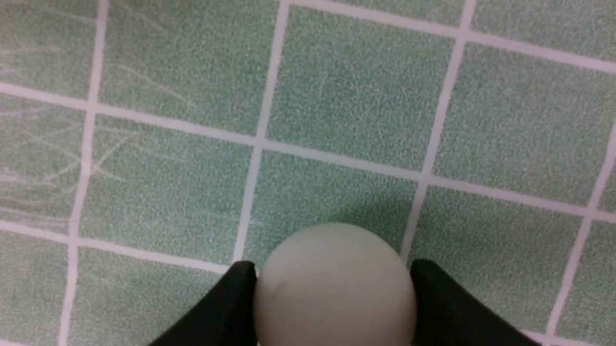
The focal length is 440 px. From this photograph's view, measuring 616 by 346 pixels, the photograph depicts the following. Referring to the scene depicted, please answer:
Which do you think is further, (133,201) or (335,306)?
(133,201)

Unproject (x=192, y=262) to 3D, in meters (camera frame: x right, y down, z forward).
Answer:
(-0.037, 0.024, 0.130)

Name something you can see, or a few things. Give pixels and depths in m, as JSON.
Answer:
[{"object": "pinched ball", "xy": [334, 283], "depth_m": 0.095}]

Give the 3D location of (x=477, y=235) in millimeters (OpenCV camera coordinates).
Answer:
(46, 16, 127)

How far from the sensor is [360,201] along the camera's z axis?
0.126 metres

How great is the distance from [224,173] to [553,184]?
0.093 meters

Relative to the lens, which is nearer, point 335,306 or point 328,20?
point 335,306

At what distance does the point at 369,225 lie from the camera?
128 millimetres

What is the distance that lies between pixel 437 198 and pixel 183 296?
81 mm

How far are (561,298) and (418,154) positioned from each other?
61 millimetres

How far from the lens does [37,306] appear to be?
134 mm

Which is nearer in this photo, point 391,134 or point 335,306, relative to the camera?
point 335,306

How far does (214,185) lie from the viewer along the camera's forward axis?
0.126 m

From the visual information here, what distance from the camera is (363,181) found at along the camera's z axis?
12.5 centimetres

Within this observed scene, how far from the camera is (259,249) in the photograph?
13.0cm

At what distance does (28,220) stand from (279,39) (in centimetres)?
9.1

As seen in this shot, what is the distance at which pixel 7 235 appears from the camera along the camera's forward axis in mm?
130

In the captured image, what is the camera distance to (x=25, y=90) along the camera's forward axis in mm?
123
